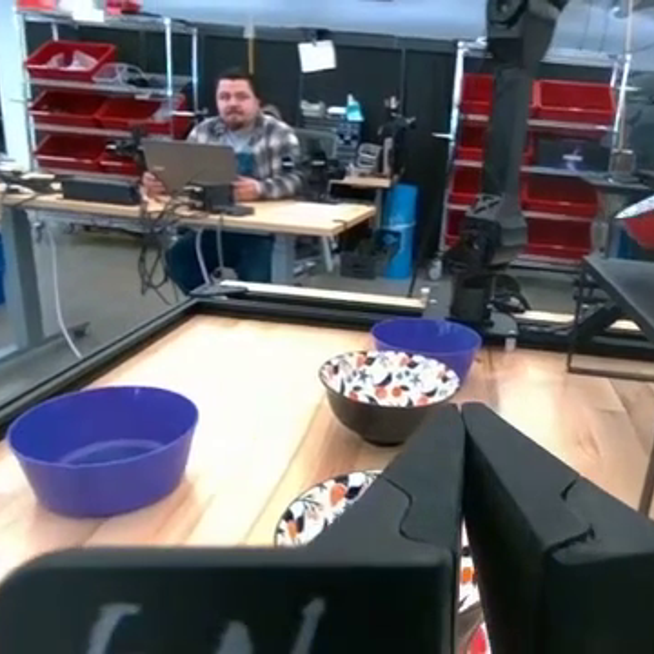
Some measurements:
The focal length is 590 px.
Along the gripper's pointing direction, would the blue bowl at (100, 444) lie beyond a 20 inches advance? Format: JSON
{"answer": false}
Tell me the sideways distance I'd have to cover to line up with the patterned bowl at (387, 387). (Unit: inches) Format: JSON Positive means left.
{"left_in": 1.3}
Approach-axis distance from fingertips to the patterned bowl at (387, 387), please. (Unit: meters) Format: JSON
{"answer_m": 0.398}
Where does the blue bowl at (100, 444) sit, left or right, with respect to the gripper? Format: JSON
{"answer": "left"}
